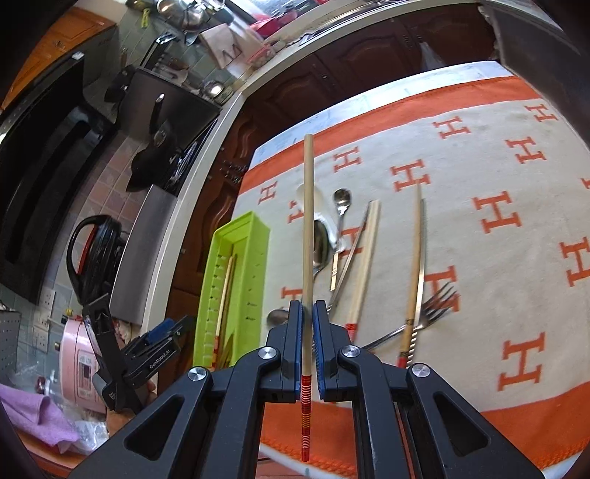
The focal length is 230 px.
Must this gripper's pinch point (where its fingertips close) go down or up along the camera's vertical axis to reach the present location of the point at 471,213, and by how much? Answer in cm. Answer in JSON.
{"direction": "up", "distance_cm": 7.9}

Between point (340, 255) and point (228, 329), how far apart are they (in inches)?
8.95

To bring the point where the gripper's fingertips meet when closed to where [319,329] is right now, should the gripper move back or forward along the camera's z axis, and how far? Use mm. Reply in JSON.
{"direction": "back", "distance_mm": 32}

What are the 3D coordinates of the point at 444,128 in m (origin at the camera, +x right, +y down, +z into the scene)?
(0.200, -0.180, 0.242)

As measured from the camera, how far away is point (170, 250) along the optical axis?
1.507 ft

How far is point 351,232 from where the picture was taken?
28.0 cm

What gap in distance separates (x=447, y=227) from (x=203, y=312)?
38.0 centimetres

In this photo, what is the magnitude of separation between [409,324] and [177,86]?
1030mm

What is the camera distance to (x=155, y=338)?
273mm

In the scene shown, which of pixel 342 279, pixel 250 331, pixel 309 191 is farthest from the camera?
pixel 250 331

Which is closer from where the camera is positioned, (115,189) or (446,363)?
(446,363)

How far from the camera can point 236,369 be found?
6.9cm

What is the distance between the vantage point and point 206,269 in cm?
38.2

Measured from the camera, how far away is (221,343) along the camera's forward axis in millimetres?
343

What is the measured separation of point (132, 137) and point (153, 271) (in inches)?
36.75

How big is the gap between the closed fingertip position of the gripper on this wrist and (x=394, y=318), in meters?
0.12

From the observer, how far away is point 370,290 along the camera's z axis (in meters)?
0.24

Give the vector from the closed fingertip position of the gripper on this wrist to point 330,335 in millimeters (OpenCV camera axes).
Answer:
(10, -1, -37)

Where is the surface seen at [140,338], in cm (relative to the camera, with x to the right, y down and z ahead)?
(-25.0, 12.9, 25.9)

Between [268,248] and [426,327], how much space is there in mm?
267

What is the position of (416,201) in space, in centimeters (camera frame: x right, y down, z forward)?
(13.0, -6.1, 23.8)

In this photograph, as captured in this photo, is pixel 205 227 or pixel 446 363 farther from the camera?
pixel 205 227

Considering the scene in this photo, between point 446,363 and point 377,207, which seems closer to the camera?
point 446,363

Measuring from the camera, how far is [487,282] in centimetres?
16.0

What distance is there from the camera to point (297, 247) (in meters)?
0.33

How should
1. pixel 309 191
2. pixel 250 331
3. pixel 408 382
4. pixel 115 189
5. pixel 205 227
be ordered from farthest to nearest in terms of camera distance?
pixel 115 189 > pixel 205 227 > pixel 250 331 > pixel 309 191 > pixel 408 382

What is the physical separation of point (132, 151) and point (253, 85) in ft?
2.34
